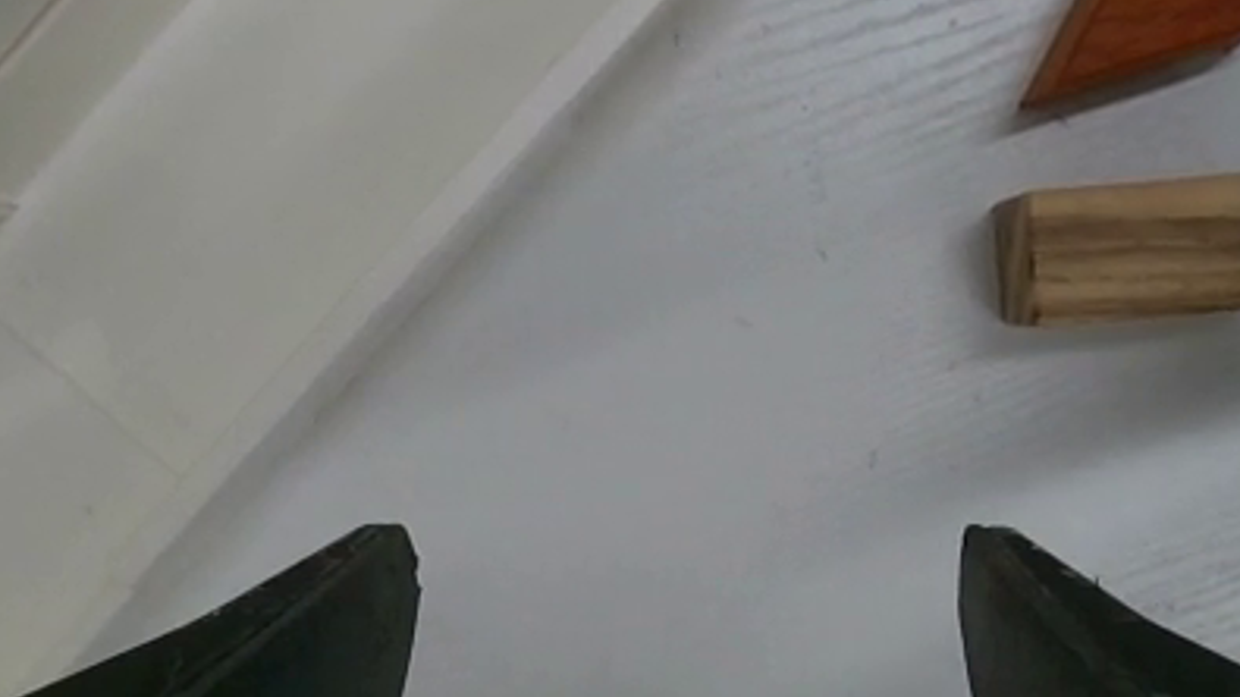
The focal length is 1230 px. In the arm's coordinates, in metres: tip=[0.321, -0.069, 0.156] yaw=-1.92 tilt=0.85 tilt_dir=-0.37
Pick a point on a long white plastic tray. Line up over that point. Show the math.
Long white plastic tray: at (246, 120)
Where the gripper would land: (688, 460)
Error right in the picture ≈ -0.101 m
Error up in the picture ≈ 0.079 m
Picture right, in the arm's axes = (cos(yaw), sin(yaw)) = (cos(-1.92), sin(-1.92)) = (-0.342, -0.940)
Picture up, in the arm's axes = (-sin(yaw), cos(yaw)) = (0.940, -0.342)
Move = error right × picture right + error up × picture up = -0.101 × (-0.342, -0.940) + 0.079 × (0.940, -0.342) = (0.109, 0.068) m
Goal = tip + move = (0.321, -0.069) + (0.109, 0.068) = (0.430, -0.001) m
Length of the move = √(0.109² + 0.068²) = 0.128 m
Already lined up (within 0.02 m)? 0.128 ≥ 0.02, so no
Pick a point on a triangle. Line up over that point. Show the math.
Triangle: at (1156, 10)
Where the gripper would land: (688, 460)
Error right in the picture ≈ 0.102 m
Error up in the picture ≈ 0.098 m
Picture right, in the arm's axes = (cos(yaw), sin(yaw)) = (cos(-1.92), sin(-1.92)) = (-0.342, -0.940)
Picture up, in the arm's axes = (-sin(yaw), cos(yaw)) = (0.940, -0.342)
Move = error right × picture right + error up × picture up = 0.102 × (-0.342, -0.940) + 0.098 × (0.940, -0.342) = (0.057, -0.129) m
Goal = tip + move = (0.321, -0.069) + (0.057, -0.129) = (0.378, -0.198) m
Length of the move = √(0.057² + (-0.129)²) = 0.141 m
Already lined up (within 0.02 m)? 0.141 ≥ 0.02, so no
